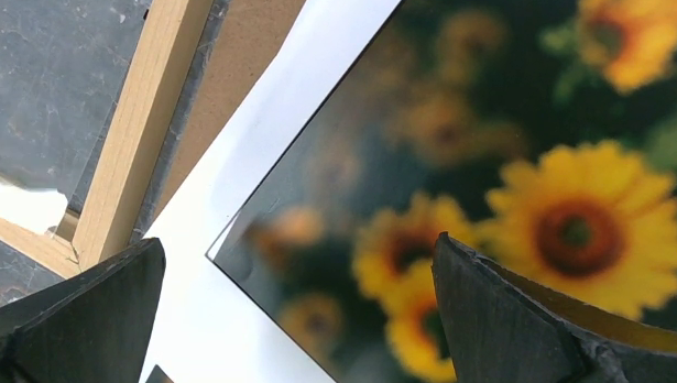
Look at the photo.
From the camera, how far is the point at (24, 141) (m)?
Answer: About 0.206 m from the camera.
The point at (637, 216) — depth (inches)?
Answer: Around 5.9 in.
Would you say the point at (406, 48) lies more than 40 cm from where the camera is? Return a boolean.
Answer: False
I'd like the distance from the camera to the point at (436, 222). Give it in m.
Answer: 0.164 m.
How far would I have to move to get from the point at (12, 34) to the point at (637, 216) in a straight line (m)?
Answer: Around 0.259 m, point to point.
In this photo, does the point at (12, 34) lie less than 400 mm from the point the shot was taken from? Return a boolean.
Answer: True
